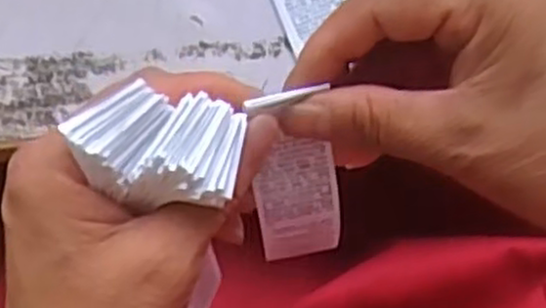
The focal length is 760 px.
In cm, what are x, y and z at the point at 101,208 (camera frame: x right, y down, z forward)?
(-5.4, 1.7, 23.6)

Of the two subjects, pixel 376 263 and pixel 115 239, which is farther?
pixel 376 263

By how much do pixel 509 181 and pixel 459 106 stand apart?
1.09 inches

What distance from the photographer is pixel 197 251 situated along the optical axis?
23.9cm

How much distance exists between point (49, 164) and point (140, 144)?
2.9cm

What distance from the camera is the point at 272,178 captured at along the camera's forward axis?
274 mm

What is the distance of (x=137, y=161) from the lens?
0.231m

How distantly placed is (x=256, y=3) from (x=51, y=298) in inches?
6.71

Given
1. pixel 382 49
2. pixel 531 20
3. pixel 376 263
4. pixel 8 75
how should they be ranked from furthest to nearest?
pixel 376 263 → pixel 8 75 → pixel 382 49 → pixel 531 20

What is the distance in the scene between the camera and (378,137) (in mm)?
249

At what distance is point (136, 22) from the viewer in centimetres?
34.1

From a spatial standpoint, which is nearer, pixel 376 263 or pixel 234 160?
pixel 234 160

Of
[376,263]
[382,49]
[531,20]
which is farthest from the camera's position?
[376,263]

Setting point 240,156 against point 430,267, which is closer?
point 240,156

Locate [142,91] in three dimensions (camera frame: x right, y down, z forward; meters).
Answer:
(-0.041, -0.020, 0.239)

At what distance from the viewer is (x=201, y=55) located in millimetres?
341

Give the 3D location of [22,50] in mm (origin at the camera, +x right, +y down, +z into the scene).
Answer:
(-111, -46, 336)

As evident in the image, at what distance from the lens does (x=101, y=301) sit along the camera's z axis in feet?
0.759

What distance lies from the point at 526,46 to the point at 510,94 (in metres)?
0.015

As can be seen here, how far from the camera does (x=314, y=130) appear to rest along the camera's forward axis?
258mm

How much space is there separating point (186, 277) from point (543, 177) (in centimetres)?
11.3

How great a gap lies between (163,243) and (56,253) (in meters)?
0.033

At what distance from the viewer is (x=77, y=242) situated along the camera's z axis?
0.231 meters
